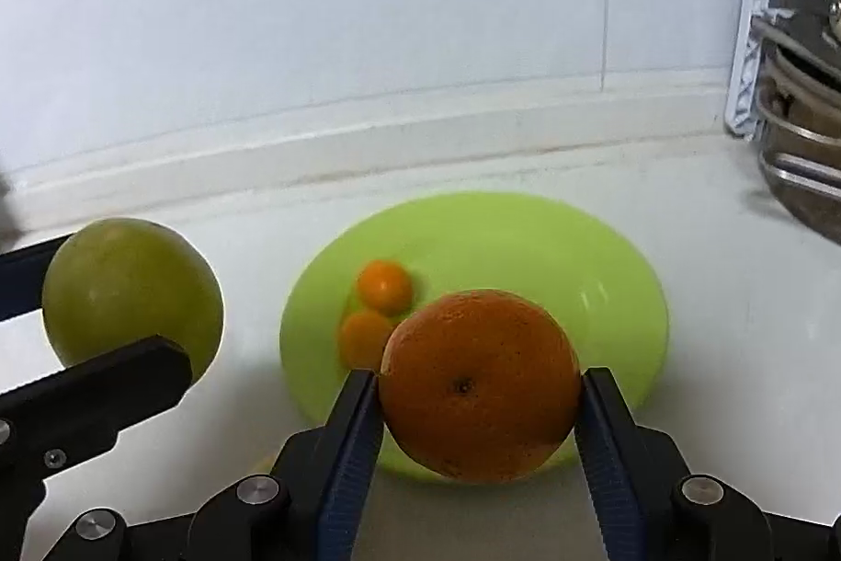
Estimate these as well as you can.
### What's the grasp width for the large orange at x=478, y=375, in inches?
1.6

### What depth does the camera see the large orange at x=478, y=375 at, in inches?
4.1

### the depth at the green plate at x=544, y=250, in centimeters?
37.4

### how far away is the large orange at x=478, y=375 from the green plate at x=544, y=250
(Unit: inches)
10.8

